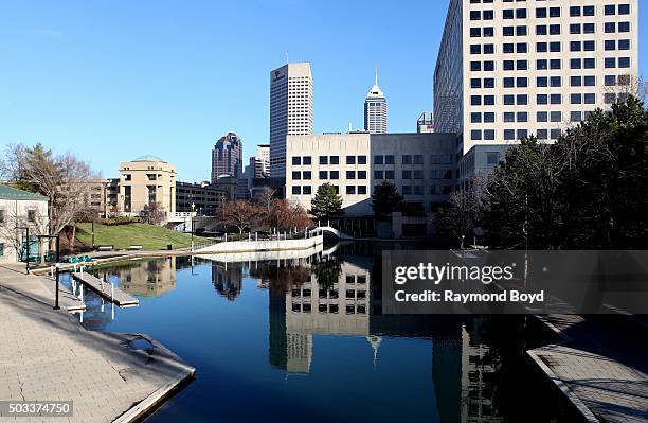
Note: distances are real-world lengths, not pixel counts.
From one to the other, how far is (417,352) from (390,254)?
4676cm

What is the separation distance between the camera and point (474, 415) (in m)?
15.1

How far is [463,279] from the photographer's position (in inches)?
1650

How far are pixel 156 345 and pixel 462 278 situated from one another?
28822 mm

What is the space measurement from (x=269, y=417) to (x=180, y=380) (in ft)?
12.8

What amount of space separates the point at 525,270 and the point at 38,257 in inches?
1765

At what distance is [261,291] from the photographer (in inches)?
1534

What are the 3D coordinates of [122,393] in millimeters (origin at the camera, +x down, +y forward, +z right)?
(5382, 14391, -5961)

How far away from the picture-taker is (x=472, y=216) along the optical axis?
236ft

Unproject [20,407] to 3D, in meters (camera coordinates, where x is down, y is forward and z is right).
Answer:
(5.19, 12.91, -8.04)

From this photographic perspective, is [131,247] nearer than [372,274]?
No

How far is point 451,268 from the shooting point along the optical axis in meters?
46.7

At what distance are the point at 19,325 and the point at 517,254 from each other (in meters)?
34.6

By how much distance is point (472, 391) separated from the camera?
16953 millimetres

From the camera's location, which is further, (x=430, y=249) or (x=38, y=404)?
(x=430, y=249)

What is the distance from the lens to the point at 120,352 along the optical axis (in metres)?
18.8

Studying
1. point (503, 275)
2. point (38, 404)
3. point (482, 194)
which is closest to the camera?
point (38, 404)

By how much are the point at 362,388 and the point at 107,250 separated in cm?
5430

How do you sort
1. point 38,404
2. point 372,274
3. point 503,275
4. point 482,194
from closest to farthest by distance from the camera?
point 38,404 → point 503,275 → point 372,274 → point 482,194

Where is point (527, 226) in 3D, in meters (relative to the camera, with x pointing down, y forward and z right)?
(1.00, 33.00, 13.81)

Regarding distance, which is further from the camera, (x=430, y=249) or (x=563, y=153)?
(x=430, y=249)

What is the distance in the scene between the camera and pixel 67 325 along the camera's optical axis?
2241 centimetres

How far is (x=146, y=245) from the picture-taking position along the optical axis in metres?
70.9
